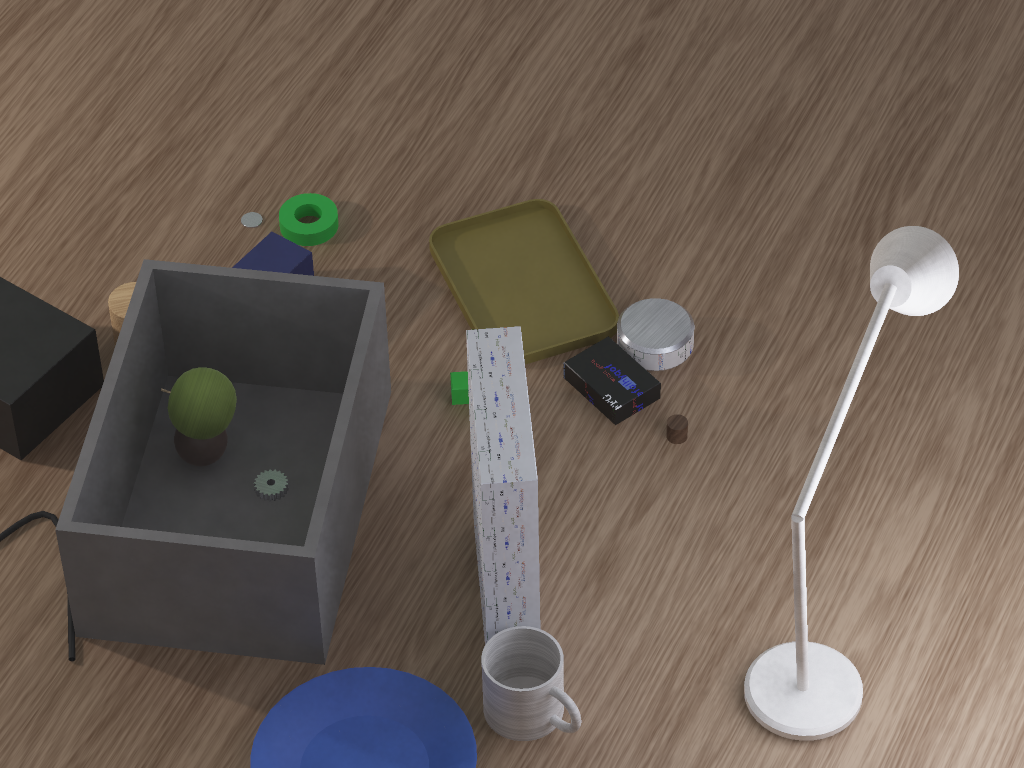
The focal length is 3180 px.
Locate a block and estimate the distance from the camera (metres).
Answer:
(459, 387), 3.443 metres

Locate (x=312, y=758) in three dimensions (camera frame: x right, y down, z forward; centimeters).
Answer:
(-19.7, 37.0, 313.9)

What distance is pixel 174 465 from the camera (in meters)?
3.40

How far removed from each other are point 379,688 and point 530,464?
32.7cm

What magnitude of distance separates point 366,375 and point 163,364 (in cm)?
28.4

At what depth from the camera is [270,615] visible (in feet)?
10.42

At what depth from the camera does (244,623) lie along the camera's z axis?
10.475 ft

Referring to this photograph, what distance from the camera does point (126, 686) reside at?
10.527 feet

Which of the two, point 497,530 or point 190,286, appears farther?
point 190,286

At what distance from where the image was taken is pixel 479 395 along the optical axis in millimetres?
3066

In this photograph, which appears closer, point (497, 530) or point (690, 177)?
point (497, 530)

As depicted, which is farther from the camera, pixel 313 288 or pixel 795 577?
pixel 313 288

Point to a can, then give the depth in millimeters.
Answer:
[656, 333], 3481 millimeters

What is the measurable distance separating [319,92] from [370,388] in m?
0.60

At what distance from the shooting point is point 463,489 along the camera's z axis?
337.9 centimetres

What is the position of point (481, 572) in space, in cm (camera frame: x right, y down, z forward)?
(-3.1, 18.9, 317.9)

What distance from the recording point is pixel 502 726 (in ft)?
10.32

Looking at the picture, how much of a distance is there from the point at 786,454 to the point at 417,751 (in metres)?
0.55

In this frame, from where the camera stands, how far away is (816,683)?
124.94 inches
